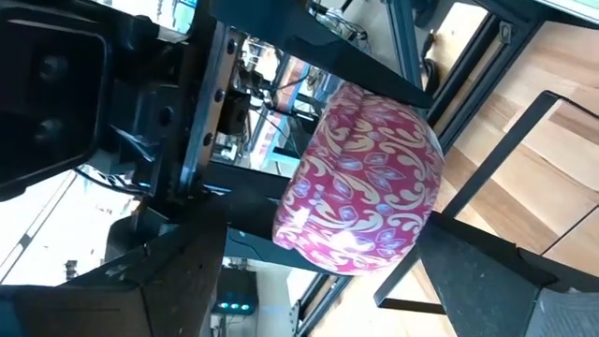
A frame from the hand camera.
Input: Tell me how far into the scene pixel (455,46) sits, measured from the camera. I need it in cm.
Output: 48.9
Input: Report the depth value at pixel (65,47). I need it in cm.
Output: 8.9
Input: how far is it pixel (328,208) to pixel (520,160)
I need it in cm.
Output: 37.6
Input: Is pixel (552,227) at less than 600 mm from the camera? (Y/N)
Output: Y
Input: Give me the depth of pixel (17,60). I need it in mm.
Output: 78
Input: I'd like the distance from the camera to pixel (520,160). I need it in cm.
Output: 36.5
